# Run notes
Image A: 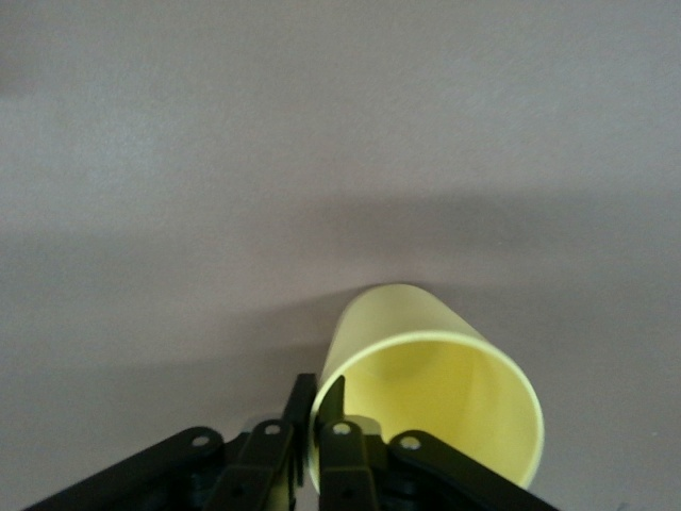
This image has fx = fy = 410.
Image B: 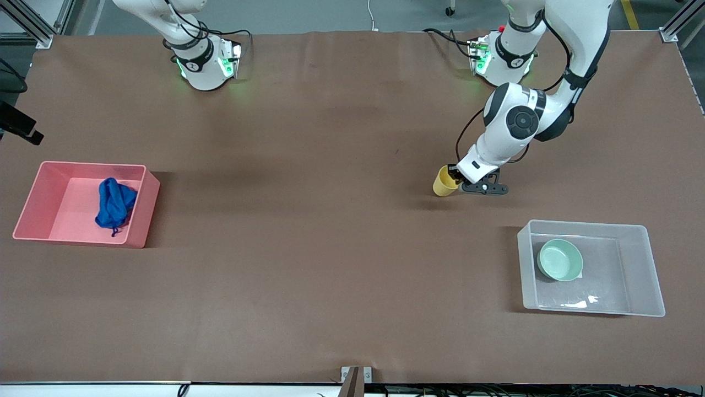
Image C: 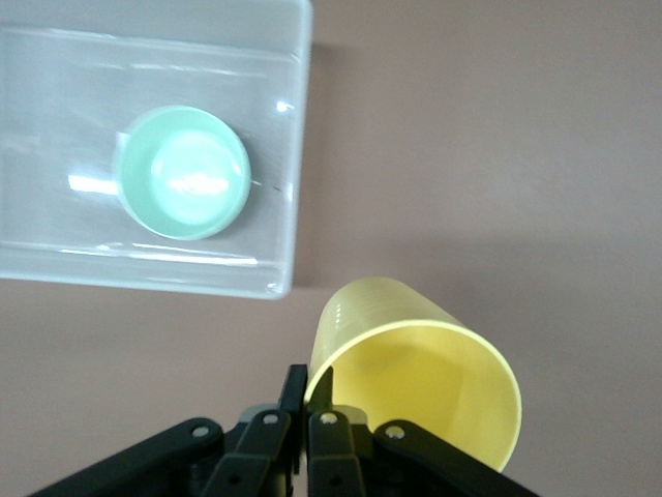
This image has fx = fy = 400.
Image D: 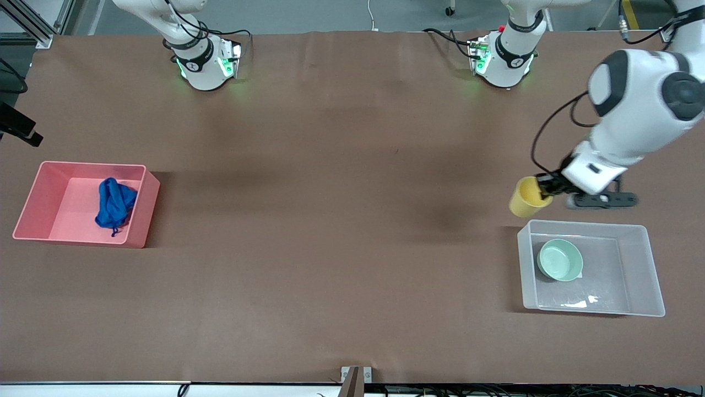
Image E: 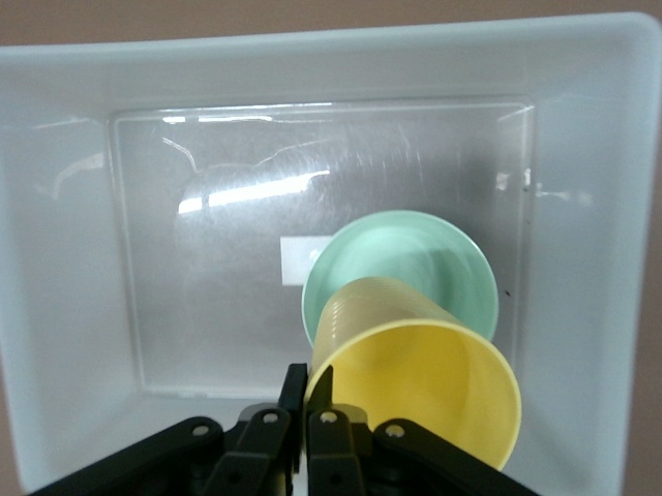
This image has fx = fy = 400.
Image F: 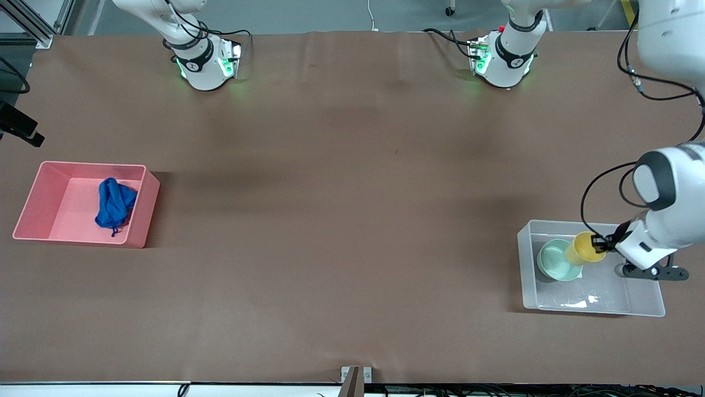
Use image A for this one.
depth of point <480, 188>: 199 mm
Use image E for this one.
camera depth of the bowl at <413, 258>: 288 mm
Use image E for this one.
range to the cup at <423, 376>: 209 mm
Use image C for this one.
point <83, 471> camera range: 94 mm
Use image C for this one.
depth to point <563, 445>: 458 mm
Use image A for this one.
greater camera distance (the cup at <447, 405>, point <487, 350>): the cup at <447, 405>
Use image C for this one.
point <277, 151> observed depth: 410 mm
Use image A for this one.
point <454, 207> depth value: 200 mm
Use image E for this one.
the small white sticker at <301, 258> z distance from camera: 294 mm
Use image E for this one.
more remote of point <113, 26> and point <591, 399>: point <113, 26>
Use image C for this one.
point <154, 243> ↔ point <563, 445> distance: 508 mm
